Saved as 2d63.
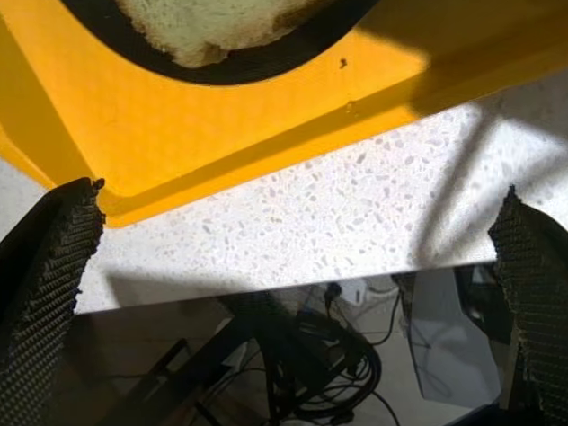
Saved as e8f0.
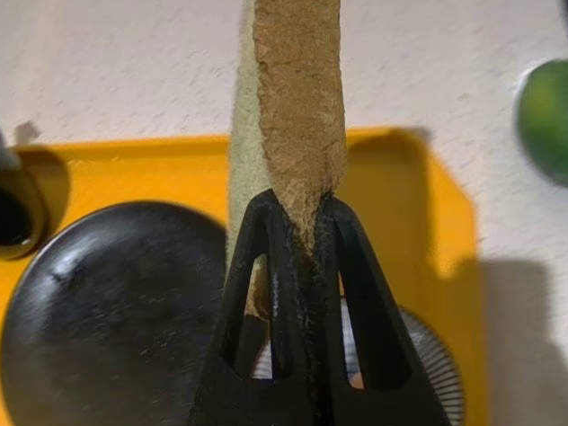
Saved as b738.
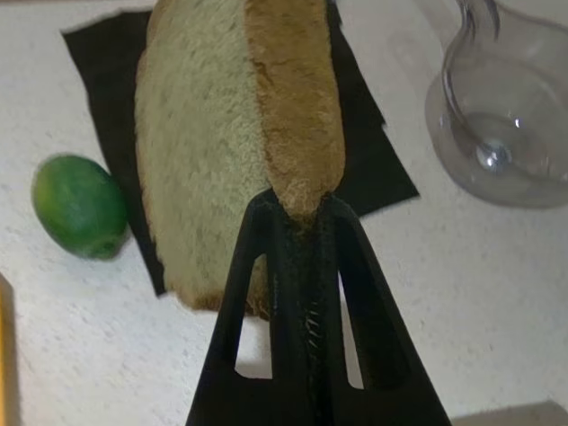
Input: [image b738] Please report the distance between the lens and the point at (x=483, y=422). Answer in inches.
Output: 17.9
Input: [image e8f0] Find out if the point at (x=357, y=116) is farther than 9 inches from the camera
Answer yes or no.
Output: yes
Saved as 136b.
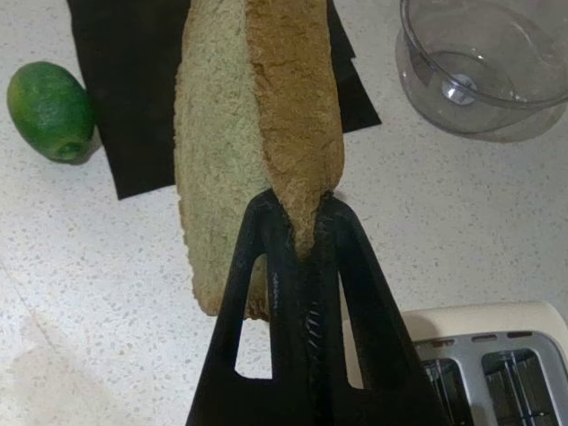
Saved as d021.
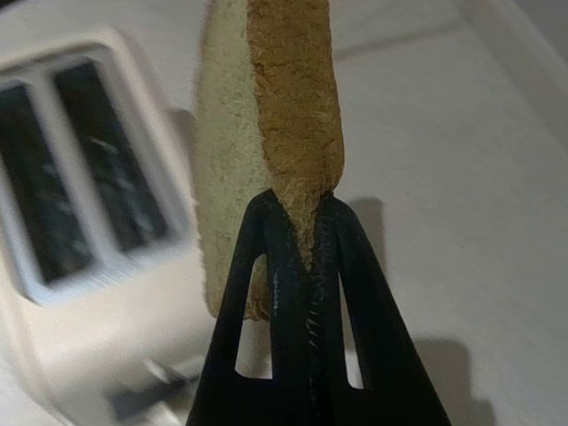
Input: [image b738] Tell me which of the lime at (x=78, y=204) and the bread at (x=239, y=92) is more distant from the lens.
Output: lime
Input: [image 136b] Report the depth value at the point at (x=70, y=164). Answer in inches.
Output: 19.6
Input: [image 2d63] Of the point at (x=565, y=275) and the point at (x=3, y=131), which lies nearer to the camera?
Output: point at (x=565, y=275)
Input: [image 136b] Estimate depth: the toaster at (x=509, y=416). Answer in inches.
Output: 11.4
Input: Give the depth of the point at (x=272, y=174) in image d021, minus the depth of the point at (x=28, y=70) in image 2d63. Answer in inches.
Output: -7.9
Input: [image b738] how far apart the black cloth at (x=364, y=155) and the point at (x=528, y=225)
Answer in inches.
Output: 6.5
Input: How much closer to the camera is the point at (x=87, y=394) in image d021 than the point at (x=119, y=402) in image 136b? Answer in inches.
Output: 4.9
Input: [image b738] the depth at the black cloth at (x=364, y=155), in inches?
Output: 21.7
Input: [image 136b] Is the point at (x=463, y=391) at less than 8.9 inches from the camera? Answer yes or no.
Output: no
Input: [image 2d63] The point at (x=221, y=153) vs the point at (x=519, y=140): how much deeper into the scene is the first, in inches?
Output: 2.8
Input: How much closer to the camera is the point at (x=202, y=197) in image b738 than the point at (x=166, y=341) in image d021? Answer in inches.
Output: 5.6
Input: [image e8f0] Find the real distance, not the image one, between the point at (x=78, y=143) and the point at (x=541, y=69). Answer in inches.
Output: 13.9
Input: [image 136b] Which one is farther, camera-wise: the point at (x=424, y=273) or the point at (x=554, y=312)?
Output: point at (x=424, y=273)
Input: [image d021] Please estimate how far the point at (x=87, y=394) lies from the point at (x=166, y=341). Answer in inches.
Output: 2.0
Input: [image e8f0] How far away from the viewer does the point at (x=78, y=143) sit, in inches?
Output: 18.8
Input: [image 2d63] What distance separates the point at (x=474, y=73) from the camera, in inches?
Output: 6.9
